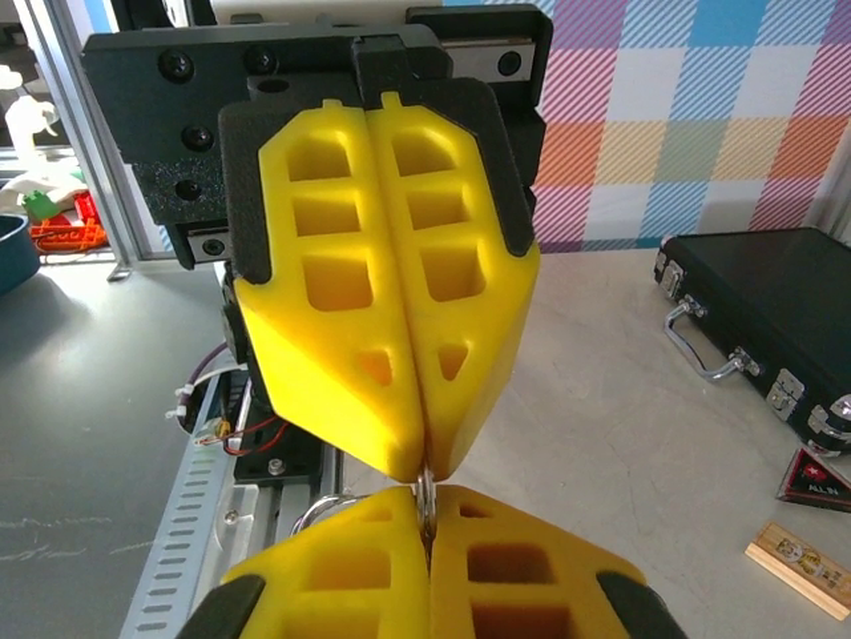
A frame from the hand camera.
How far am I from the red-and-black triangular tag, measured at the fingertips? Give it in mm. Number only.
445

